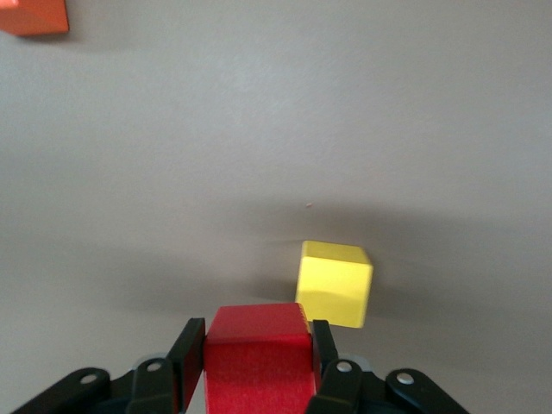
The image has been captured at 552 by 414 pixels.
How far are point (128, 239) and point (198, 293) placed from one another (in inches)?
3.17

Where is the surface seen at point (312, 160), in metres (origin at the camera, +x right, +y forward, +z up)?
(0.028, 0.276, 0.041)

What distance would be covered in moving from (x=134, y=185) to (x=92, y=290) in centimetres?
11.0

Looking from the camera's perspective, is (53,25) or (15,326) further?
(15,326)

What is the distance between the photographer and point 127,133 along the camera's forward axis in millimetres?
284

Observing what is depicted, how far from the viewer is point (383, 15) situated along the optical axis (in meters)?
0.25

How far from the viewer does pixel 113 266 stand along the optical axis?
30.6cm

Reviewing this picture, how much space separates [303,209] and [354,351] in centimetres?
13.9

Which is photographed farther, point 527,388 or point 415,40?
point 527,388

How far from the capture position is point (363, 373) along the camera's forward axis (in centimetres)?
11.8

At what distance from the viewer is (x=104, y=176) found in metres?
0.29

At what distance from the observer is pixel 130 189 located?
29.2 cm

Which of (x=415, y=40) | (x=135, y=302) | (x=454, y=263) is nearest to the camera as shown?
(x=415, y=40)

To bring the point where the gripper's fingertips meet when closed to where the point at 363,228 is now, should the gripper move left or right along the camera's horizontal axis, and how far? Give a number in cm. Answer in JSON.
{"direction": "right", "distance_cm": 8.2}

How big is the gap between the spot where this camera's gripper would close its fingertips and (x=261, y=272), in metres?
0.13

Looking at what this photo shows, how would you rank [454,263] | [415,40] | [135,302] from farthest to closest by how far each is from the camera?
[135,302] → [454,263] → [415,40]

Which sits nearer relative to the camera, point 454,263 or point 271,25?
point 271,25

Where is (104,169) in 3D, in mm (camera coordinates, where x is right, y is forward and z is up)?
(-152, 291, 36)

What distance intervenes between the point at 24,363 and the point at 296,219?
1.015ft

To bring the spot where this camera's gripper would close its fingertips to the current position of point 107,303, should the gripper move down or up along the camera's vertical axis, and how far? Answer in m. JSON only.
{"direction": "down", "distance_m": 0.025}

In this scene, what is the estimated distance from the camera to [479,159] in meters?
0.27

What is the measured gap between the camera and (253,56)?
0.869 ft

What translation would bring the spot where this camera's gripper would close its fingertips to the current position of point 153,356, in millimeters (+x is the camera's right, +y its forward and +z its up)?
(-36, -42, 9)

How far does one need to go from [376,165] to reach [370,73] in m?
0.07

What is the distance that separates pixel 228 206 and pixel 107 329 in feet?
0.56

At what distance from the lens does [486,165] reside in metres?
0.27

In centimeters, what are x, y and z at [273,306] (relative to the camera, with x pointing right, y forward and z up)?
(-0.3, 18.8, -5.4)
